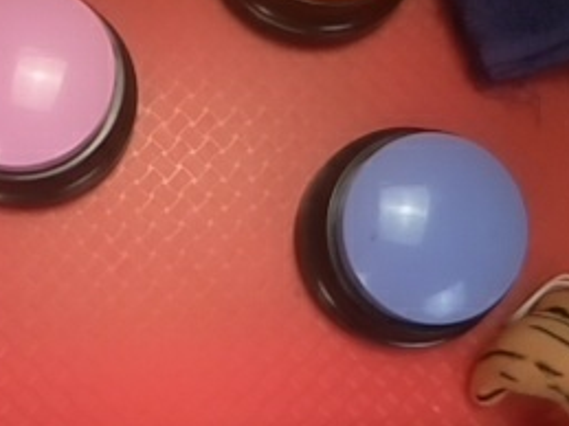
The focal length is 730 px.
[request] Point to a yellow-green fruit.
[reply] I don't see any yellow-green fruit in this image.
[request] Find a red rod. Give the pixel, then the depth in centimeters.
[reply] I'd need a view that shows the red rod, and this one doesn't.
[request] At which pixel can you see a toy tiger, and how far away, in centimeters?
[reply] x=550, y=354, 28.9cm
[request] Point to a pink button.
[reply] x=23, y=80
